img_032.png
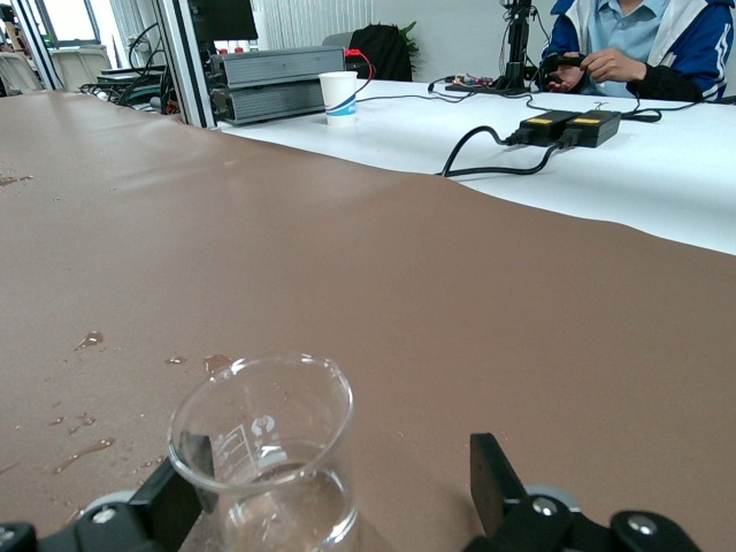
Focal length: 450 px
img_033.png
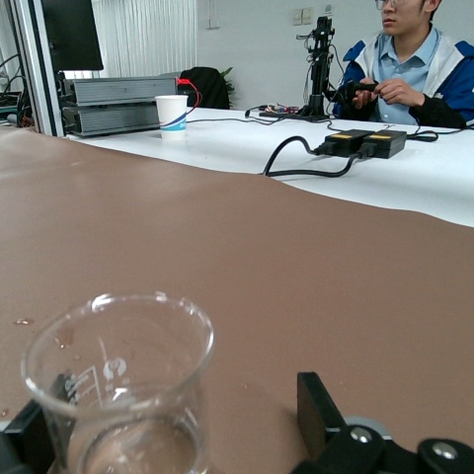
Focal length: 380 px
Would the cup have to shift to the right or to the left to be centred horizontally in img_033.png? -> right
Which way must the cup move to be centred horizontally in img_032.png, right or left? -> right
